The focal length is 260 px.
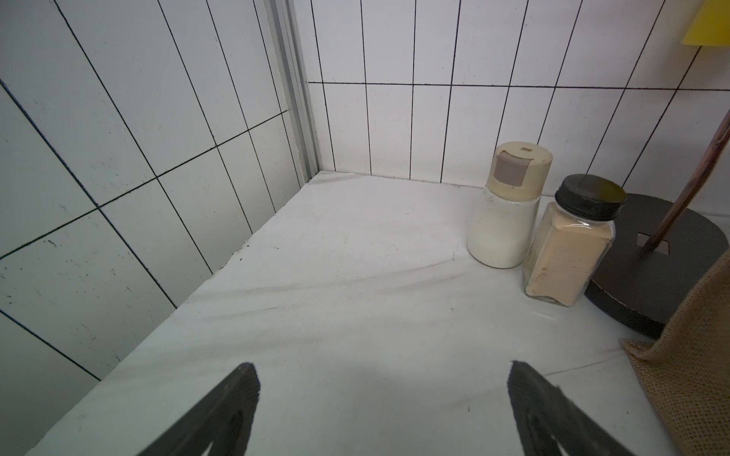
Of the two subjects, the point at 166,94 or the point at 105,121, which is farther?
the point at 166,94

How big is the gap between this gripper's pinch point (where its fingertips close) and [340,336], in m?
0.133

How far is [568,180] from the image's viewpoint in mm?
200

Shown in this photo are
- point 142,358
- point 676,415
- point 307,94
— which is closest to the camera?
point 676,415

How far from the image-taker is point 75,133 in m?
0.210

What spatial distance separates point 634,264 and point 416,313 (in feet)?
0.715

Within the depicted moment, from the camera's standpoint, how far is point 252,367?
0.300 ft

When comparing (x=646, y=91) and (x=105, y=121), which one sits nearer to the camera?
(x=105, y=121)

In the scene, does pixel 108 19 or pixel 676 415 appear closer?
pixel 676 415

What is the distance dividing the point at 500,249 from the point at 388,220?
0.146 meters

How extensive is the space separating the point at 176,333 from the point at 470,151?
0.421m

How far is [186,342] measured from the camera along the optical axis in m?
0.220

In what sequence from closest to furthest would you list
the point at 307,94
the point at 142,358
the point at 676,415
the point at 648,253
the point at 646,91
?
the point at 676,415, the point at 142,358, the point at 648,253, the point at 646,91, the point at 307,94

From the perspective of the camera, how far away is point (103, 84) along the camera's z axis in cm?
22.2

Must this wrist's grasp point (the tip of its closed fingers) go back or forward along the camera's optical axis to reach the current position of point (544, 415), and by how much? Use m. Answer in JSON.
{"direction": "back", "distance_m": 0.022}

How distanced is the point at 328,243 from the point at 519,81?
319 mm

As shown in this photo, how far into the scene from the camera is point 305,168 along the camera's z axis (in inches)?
19.17

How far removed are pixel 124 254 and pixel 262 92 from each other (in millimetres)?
269

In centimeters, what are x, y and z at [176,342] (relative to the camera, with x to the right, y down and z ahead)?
(-17.4, 9.2, 22.1)

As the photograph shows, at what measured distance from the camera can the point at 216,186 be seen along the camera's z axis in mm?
340

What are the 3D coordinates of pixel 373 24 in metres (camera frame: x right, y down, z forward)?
(-0.006, -0.267, 0.357)

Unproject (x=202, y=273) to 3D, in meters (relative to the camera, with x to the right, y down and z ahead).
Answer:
(-0.220, 0.053, 0.319)

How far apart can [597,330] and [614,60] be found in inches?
11.58

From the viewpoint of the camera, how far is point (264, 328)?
0.747 feet

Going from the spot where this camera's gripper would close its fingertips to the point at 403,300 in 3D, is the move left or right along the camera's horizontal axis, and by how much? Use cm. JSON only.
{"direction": "right", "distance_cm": 2.5}

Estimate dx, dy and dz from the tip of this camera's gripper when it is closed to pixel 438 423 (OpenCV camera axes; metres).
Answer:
(0.040, 0.071, 0.076)

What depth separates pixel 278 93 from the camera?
16.46 inches
